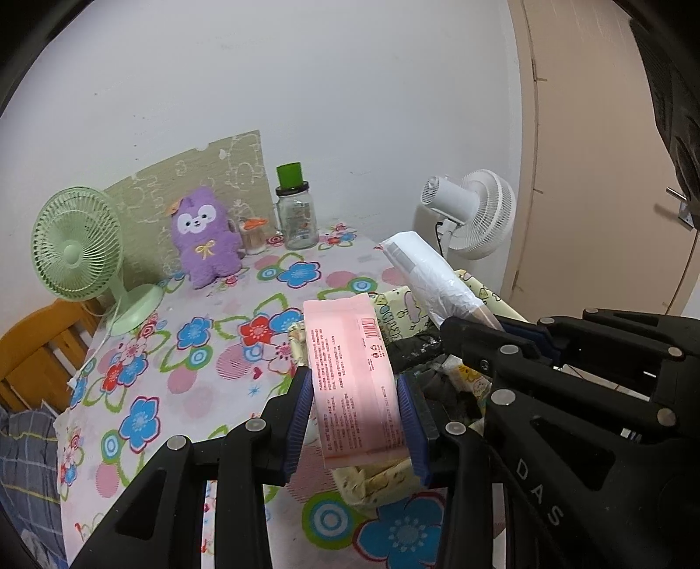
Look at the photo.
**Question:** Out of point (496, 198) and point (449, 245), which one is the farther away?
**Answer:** point (449, 245)

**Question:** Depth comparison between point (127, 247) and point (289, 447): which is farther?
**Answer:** point (127, 247)

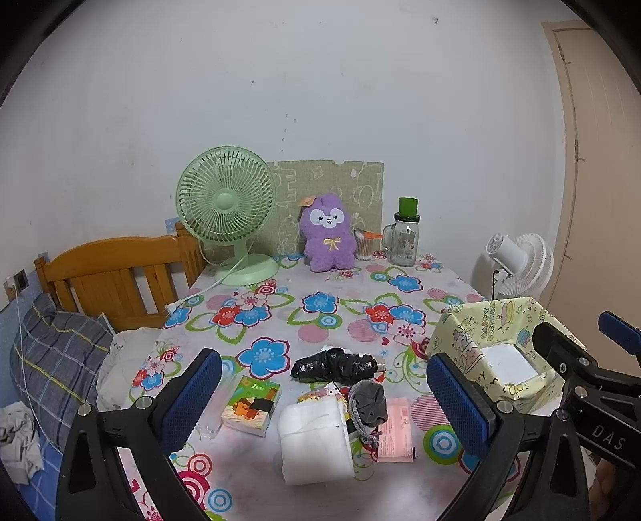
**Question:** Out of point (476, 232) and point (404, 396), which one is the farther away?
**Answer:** point (476, 232)

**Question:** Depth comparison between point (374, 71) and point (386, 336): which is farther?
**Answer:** point (374, 71)

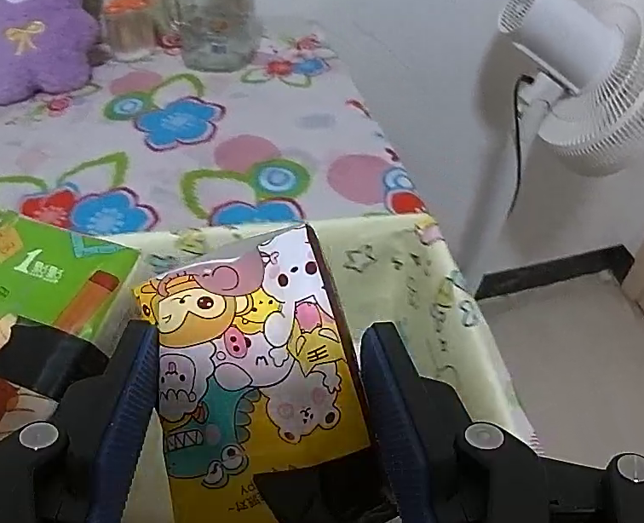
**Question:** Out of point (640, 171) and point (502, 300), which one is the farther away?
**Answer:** point (502, 300)

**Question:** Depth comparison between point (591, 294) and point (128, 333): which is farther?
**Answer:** point (591, 294)

